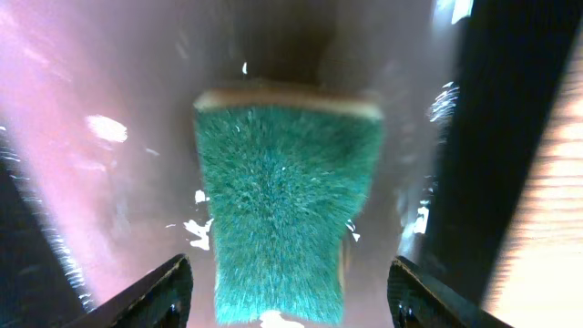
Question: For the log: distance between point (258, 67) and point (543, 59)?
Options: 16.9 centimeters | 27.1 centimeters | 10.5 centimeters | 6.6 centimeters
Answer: 10.5 centimeters

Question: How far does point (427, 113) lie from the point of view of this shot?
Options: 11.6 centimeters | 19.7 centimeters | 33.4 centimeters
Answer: 11.6 centimeters

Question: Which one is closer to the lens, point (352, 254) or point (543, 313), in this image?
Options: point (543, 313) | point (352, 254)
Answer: point (352, 254)

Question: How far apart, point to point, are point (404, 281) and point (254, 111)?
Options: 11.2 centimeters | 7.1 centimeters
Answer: 7.1 centimeters

